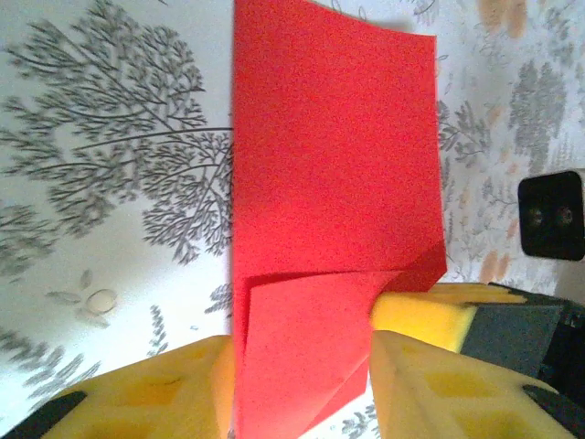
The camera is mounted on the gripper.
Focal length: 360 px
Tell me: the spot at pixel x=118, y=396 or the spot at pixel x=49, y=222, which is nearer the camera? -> The spot at pixel x=118, y=396
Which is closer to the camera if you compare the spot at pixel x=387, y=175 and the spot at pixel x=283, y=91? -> The spot at pixel x=283, y=91
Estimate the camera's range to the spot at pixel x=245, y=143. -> Roughly 0.120 m
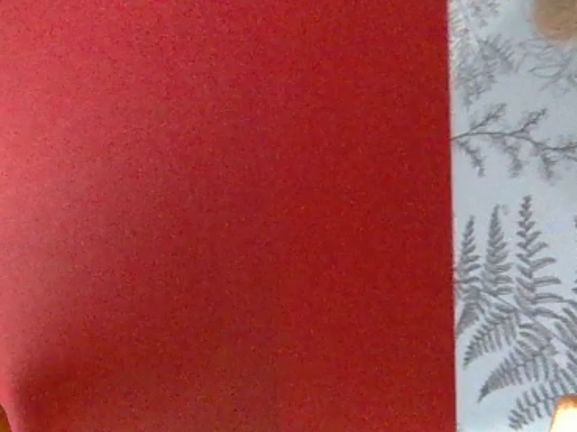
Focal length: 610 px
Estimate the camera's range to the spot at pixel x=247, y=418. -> Roughly 0.082 m
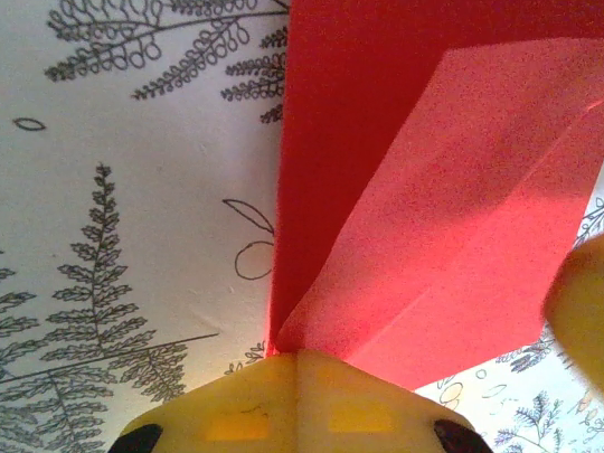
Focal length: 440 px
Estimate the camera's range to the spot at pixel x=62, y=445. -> Roughly 0.075 m
